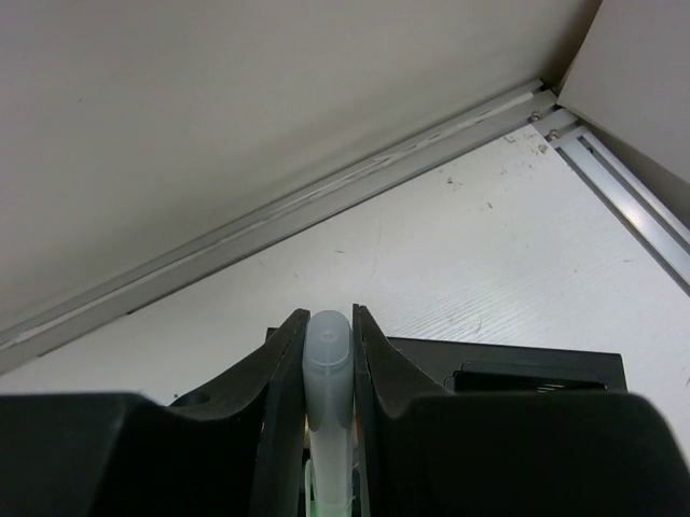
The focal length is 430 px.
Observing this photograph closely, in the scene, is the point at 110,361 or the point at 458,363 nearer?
the point at 458,363

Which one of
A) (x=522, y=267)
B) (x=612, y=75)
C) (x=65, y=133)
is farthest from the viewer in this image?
(x=612, y=75)

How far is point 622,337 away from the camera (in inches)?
13.55

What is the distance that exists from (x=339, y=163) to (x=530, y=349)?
0.923 ft

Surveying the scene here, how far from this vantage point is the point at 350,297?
1.227ft

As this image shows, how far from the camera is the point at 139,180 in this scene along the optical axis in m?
0.324

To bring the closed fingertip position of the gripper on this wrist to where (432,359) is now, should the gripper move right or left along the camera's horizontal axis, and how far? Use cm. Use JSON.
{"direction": "right", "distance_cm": 5.0}

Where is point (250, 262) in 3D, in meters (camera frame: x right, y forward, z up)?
(-0.089, 0.397, -0.001)

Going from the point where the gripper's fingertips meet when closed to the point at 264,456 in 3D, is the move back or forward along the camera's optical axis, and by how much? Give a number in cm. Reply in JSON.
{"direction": "back", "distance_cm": 9.0}

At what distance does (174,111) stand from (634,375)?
0.397 m

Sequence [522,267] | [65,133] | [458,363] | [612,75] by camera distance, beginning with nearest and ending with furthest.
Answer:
1. [458,363]
2. [65,133]
3. [522,267]
4. [612,75]

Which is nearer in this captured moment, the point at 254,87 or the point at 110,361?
the point at 254,87

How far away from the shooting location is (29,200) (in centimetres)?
29.1

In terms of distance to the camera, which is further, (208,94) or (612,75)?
(612,75)

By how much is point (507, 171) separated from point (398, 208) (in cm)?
11.5

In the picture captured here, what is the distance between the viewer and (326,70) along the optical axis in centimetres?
32.1

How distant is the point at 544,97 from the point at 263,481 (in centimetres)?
51.4

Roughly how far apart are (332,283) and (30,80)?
25.0cm

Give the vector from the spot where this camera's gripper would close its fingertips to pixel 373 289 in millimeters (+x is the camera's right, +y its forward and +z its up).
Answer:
(29, 227, -5)

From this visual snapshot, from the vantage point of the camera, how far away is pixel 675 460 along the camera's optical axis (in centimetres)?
3.1

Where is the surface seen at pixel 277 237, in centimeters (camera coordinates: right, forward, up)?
(-6.7, 41.1, 2.3)

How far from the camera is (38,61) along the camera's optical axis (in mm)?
221

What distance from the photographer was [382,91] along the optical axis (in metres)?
0.373

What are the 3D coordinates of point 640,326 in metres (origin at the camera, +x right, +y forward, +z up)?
(0.242, 0.347, -0.054)

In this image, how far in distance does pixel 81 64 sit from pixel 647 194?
476 mm

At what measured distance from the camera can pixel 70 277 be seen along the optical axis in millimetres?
380

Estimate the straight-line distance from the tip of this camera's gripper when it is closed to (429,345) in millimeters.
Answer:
94
